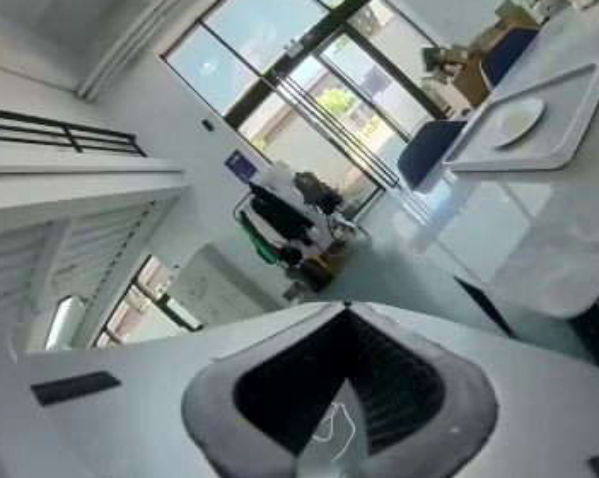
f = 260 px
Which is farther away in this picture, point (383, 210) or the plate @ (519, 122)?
Point (383, 210).
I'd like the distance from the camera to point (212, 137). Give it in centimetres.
About 375 centimetres.
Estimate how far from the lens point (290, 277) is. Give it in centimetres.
About 362 centimetres.
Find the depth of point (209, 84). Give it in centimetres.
About 373 centimetres.
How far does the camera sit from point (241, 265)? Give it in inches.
About 167 inches.
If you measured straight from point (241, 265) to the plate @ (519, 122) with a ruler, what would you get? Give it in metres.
About 4.15 metres.
